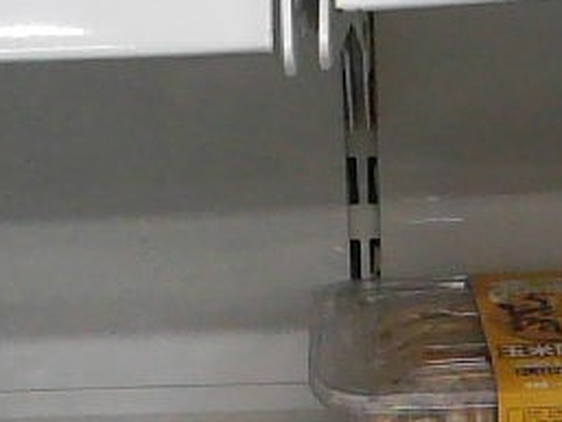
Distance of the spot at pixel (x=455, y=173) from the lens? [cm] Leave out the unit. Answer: 60.8
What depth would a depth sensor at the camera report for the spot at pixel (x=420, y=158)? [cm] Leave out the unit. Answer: 60.7
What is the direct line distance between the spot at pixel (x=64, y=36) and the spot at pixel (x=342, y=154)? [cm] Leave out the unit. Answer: 37.8
